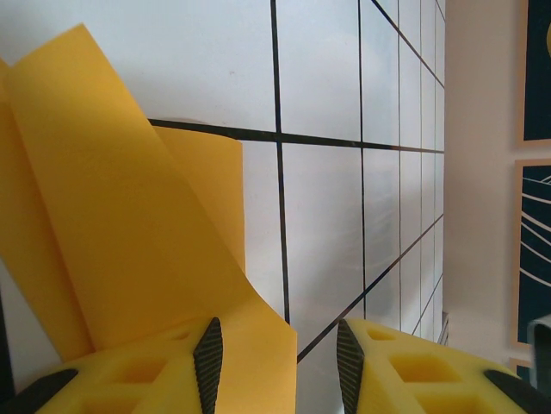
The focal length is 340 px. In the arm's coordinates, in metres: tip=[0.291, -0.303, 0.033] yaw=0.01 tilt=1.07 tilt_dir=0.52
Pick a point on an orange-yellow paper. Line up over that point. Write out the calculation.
Orange-yellow paper: pixel (151, 267)
Spot straight below the gripper: (225, 320)
Gap right in the image ≈ -0.025 m
Gap up in the image ≈ 0.020 m
Image right, in the arm's axes = (cos(yaw), sin(yaw)) = (cos(0.01), sin(0.01)) = (1.000, 0.010)
Image up, in the arm's axes = (-sin(yaw), cos(yaw)) = (-0.010, 1.000)
Move = gap right × image right + gap up × image up = -0.025 × (1.000, 0.010) + 0.020 × (-0.010, 1.000) = (-0.025, 0.020) m
Target = tip + move = (0.291, -0.303) + (-0.025, 0.020) = (0.266, -0.283) m
Length of the move = √((-0.025)² + 0.020²) = 0.032 m
Lined up to begin with (within 0.02 m)? 0.032 ≥ 0.02, so no
